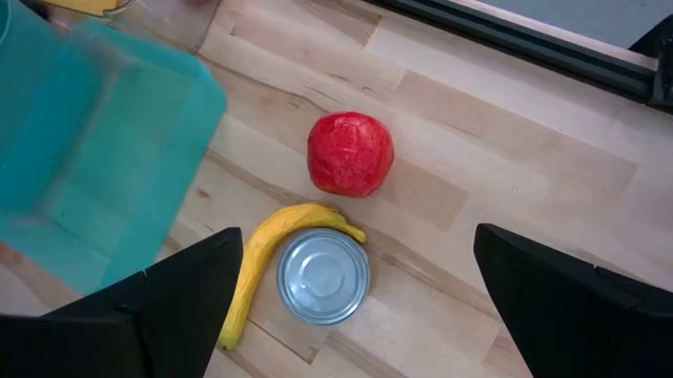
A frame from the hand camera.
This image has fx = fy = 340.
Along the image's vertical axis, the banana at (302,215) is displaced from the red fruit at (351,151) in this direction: down.
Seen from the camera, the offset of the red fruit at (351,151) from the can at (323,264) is 0.9 in right, 3.9 in up and 1.4 in back.
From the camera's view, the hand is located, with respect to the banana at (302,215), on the right.
